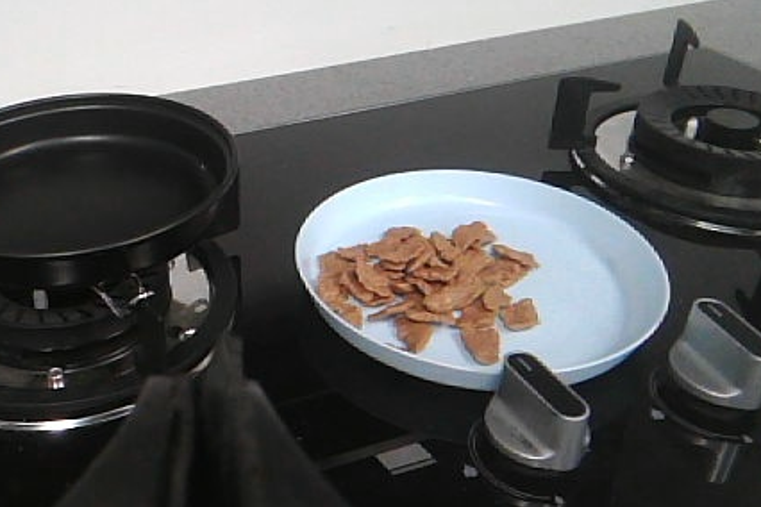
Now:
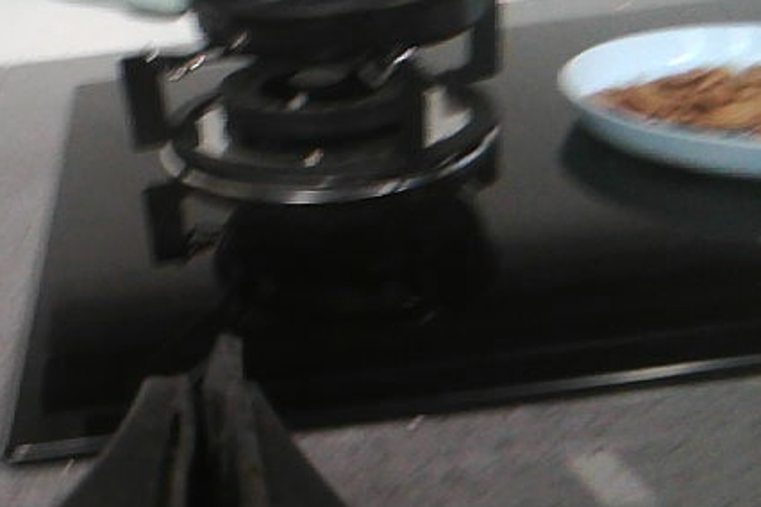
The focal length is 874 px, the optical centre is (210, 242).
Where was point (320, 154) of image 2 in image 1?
[61, 366]
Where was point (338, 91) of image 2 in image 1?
[79, 291]
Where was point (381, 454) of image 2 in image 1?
out of view
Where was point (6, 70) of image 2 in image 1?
out of view
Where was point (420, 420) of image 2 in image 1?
out of view
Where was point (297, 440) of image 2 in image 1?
out of view
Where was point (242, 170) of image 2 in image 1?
out of view
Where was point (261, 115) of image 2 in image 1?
out of view
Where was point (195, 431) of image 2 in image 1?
on the gripper
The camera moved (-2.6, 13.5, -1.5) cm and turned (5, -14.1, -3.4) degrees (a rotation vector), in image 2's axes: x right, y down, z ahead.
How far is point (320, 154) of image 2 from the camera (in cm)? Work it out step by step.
Match in image 1: (61, 366)
Lens distortion: small
With the camera's turn undone = (61, 366) rotated by (-5, 14.1, 3.4) degrees = (268, 441)
Shift in y = 441 - 154 = 287 px
Pixels from centre = 441 - 242 = 199 px
Depth = (focal length * move down - pixels from centre * move ahead) / shift = (874 * 13.5 - 199 * (-1.5)) / 287 = (11799 - (-298.5)) / 287 = 12097.5 / 287 = 42.2 cm
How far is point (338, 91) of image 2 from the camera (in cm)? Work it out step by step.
Match in image 1: (79, 291)
Lens distortion: small
With the camera's turn undone = (79, 291) rotated by (-5, 14.1, 3.4) degrees = (290, 366)
Shift in y = 366 - 91 = 275 px
Pixels from centre = 366 - 242 = 124 px
Depth = (focal length * move down - pixels from centre * move ahead) / shift = (874 * 13.5 - 124 * (-1.5)) / 275 = (11799 - (-186)) / 275 = 11985 / 275 = 43.6 cm
